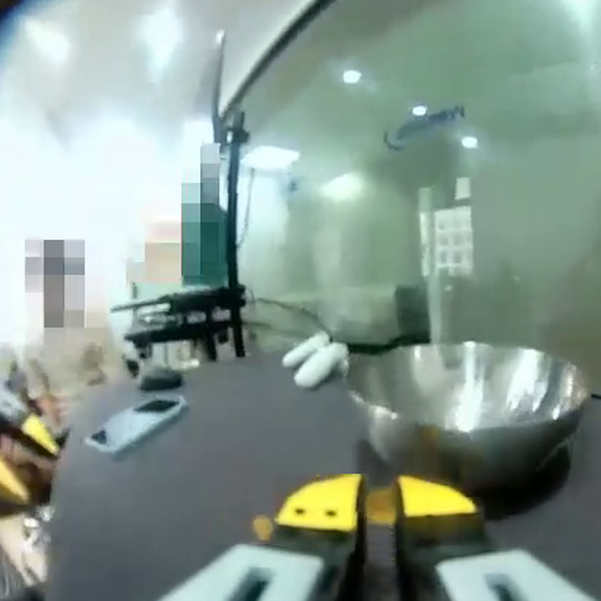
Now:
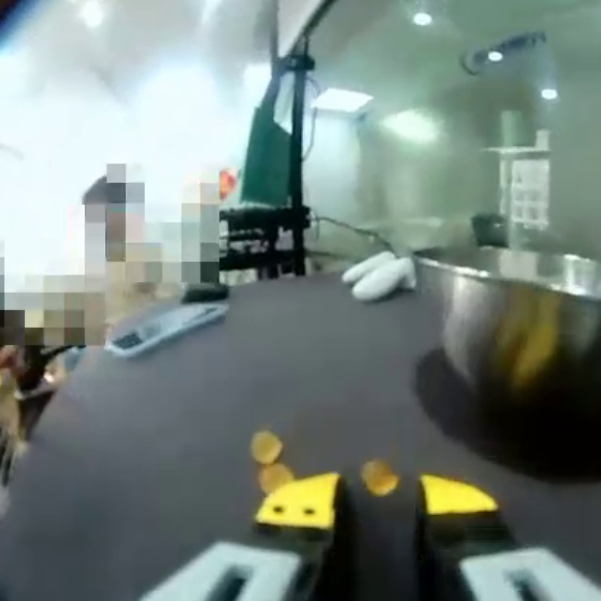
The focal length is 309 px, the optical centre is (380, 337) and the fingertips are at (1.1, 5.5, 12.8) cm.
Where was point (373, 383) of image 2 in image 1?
[325, 468]
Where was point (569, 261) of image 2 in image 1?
[469, 349]
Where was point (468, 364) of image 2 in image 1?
[392, 452]
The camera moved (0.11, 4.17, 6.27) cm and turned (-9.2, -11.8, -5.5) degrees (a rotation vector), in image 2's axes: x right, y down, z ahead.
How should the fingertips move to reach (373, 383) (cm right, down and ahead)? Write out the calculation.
In image 1: (325, 468)
Lens distortion: too large to triangulate
Depth by eye ≈ 21.8 cm
Right of the camera = (x - centre x) · depth / focal length = (373 - 380) · 21.8 / 309 = -0.5 cm
Down from the camera = (y - centre y) · depth / focal length = (383 - 337) · 21.8 / 309 = 3.2 cm
From the fingertips = (right, down, depth) - fingertips = (-0.5, 3.2, 21.8) - (1.1, 5.5, 12.8) = (-1.6, -2.3, 9.0) cm
Between the fingers? no
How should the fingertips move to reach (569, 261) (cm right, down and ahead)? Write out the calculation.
In image 1: (469, 349)
Lens distortion: too large to triangulate
Depth by eye ≈ 22.6 cm
Right of the camera ≈ 16.4 cm
Down from the camera ≈ -6.6 cm
From the fingertips = (right, down, depth) - fingertips = (16.4, -6.6, 22.6) - (1.1, 5.5, 12.8) = (15.3, -12.1, 9.8) cm
Between the fingers? no
